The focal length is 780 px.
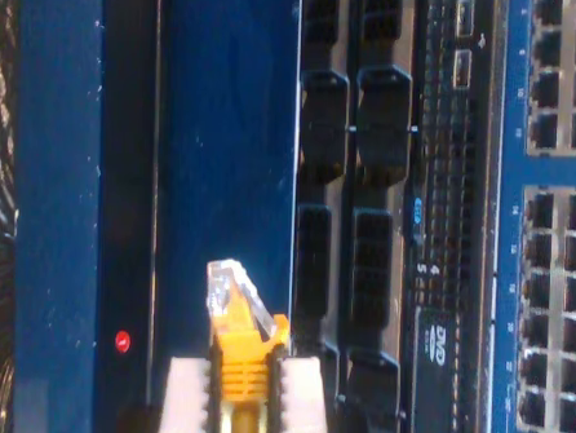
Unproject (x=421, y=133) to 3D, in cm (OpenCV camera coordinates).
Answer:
(5.1, -3.2, 30.3)

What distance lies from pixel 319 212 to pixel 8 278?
145 mm

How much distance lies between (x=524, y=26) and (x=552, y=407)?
136 mm

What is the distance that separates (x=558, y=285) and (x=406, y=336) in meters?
0.060

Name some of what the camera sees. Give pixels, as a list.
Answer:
- cable (243, 347)
- rack (218, 95)

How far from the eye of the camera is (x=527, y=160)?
0.288 m

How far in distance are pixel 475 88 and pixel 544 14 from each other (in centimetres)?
3.3

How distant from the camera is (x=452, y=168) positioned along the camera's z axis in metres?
0.297

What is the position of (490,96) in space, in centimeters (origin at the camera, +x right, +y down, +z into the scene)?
(7.3, -4.4, 29.0)

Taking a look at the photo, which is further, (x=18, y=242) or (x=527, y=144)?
(x=18, y=242)

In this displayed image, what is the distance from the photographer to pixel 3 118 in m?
0.338

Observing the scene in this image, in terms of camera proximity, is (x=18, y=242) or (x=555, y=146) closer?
(x=555, y=146)

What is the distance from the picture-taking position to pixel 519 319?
0.294m

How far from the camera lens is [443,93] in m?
0.298

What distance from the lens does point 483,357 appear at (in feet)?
0.970

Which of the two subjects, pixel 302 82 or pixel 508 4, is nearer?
pixel 508 4

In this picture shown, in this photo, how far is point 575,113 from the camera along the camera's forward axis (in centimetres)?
27.8

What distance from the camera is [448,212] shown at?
0.297 m
